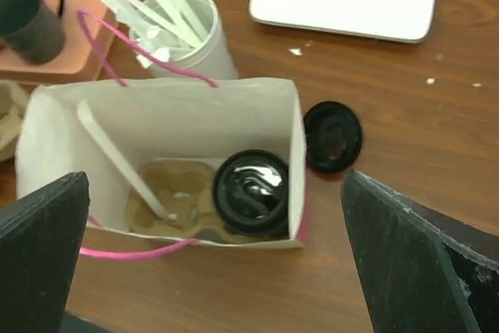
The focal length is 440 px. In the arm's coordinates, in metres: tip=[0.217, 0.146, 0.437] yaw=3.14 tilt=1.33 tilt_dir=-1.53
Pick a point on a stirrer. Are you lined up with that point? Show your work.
Stirrer: pixel (114, 154)
Spot straight below the gripper: (284, 295)
Error right in the picture: about -0.159 m
Error up in the picture: about 0.128 m
Picture right, in the arm's axes = (cos(yaw), sin(yaw)) = (cos(3.14), sin(3.14)) = (-1.000, 0.002)
Picture up, in the arm's axes = (-sin(yaw), cos(yaw)) = (-0.002, -1.000)
Move = error right * picture right + error up * picture up = -0.159 * (-1.000, 0.002) + 0.128 * (-0.002, -1.000) = (0.159, -0.128) m
Goal = tip + move = (0.217, 0.146) + (0.159, -0.128) = (0.376, 0.018) m
Distance to move = sqrt(0.159^2 + (-0.128)^2) = 0.204 m
Lined up (within 0.02 m)? 0.204 >= 0.02, so no
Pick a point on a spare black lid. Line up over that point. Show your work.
Spare black lid: pixel (333, 135)
Spot straight below the gripper: (284, 295)
Error right in the picture: about 0.076 m
Error up in the picture: about 0.187 m
Picture right, in the arm's axes = (cos(yaw), sin(yaw)) = (cos(3.14), sin(3.14)) = (-1.000, 0.002)
Picture up, in the arm's axes = (-sin(yaw), cos(yaw)) = (-0.002, -1.000)
Move = error right * picture right + error up * picture up = 0.076 * (-1.000, 0.002) + 0.187 * (-0.002, -1.000) = (-0.076, -0.187) m
Goal = tip + move = (0.217, 0.146) + (-0.076, -0.187) = (0.141, -0.041) m
Distance to move = sqrt((-0.076)^2 + (-0.187)^2) = 0.202 m
Already lined up (within 0.02 m)? 0.202 >= 0.02, so no
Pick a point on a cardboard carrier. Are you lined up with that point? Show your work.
Cardboard carrier: pixel (170, 194)
Spot straight below the gripper: (284, 295)
Error right in the picture: about -0.137 m
Error up in the picture: about 0.125 m
Picture right, in the arm's axes = (cos(yaw), sin(yaw)) = (cos(3.14), sin(3.14)) = (-1.000, 0.002)
Picture up, in the arm's axes = (-sin(yaw), cos(yaw)) = (-0.002, -1.000)
Move = error right * picture right + error up * picture up = -0.137 * (-1.000, 0.002) + 0.125 * (-0.002, -1.000) = (0.137, -0.125) m
Goal = tip + move = (0.217, 0.146) + (0.137, -0.125) = (0.354, 0.021) m
Distance to move = sqrt(0.137^2 + (-0.125)^2) = 0.185 m
Lined up (within 0.02 m)? 0.185 >= 0.02, so no
